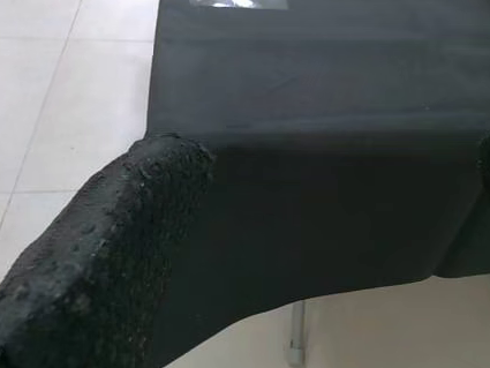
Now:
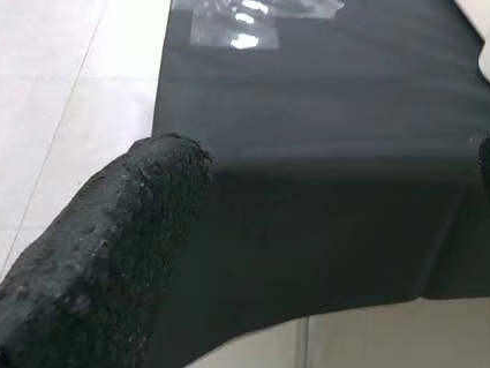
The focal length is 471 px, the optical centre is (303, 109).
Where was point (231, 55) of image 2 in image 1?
[233, 15]
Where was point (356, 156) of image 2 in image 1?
[377, 132]
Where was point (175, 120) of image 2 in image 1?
[174, 87]
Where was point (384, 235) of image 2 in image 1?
[403, 218]
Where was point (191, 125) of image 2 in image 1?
[192, 96]
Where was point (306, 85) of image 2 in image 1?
[319, 52]
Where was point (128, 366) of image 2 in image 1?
on the gripper
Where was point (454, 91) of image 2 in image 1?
[481, 60]
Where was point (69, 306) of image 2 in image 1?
on the gripper
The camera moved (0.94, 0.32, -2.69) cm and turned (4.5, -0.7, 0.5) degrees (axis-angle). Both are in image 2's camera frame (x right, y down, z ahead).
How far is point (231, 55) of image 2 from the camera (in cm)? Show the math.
Match in image 1: (233, 15)
Lens distortion: small
With the camera's turn undone = (233, 15) rotated by (-4.5, 0.7, -0.5) degrees = (239, 54)
Disparity in x = 239 − 231 = 8 px, too small to triangulate
Estimated depth ≈ 28.8 cm
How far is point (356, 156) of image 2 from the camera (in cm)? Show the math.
Match in image 1: (377, 132)
Lens distortion: small
With the camera's turn undone = (377, 132) rotated by (-4.5, 0.7, -0.5) degrees = (384, 169)
Disparity in x = 384 − 356 = 28 px
Pixels from centre = 384 − 303 = 81 px
Depth = (focal length × move right − pixels from centre × move ahead) / disparity = (471 × 0.94 − 81 × (-2.69)) / 28 = (442.74 − (-217.89)) / 28 = 660.63 / 28 = 23.6 cm
